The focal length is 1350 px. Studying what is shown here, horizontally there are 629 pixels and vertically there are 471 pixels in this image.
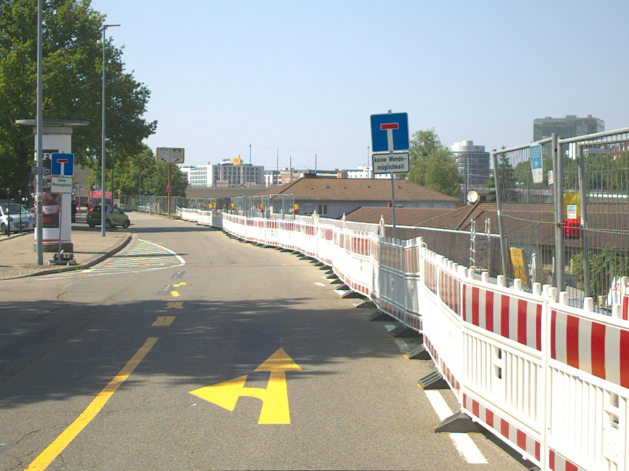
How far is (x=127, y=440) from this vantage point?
923cm

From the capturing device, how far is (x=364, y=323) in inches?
691

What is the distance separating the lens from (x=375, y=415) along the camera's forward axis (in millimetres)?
10135

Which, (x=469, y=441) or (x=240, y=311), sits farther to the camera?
(x=240, y=311)

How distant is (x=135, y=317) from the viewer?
18.9 meters

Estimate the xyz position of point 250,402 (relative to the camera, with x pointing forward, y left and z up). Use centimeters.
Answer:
(1085, 52, -134)

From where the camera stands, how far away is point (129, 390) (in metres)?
11.7

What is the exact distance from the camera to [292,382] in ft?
39.4

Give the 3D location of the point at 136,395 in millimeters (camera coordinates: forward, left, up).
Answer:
(11374, 1502, -1343)

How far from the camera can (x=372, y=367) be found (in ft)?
42.6

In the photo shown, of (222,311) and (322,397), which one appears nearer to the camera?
(322,397)

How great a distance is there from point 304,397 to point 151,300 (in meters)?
11.4

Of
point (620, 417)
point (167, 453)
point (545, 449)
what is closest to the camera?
point (620, 417)

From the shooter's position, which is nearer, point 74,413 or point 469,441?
point 469,441

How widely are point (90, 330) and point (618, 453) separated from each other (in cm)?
1199

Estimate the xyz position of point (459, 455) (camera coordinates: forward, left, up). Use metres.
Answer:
(8.57, -0.92, -1.39)

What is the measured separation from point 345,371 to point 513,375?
4.74m

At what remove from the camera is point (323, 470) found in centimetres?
801

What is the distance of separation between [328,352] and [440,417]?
438 cm

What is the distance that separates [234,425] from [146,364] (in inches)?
157

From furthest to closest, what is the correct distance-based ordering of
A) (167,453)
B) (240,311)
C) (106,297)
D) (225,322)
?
1. (106,297)
2. (240,311)
3. (225,322)
4. (167,453)

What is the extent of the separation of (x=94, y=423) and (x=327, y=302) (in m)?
11.5

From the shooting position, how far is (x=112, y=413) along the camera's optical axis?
34.3ft
